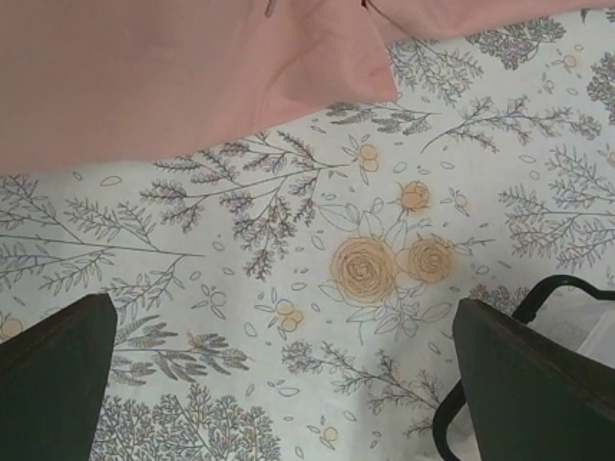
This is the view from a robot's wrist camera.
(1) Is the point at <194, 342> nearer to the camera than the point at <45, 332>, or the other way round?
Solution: the point at <45, 332>
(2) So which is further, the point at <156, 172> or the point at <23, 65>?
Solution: the point at <156, 172>
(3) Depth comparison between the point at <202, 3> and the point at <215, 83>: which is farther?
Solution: the point at <215, 83>
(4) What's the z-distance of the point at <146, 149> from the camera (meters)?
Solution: 0.30 m
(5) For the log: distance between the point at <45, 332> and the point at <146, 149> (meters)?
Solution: 0.19 m
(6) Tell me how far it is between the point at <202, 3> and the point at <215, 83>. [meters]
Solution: 0.08 m
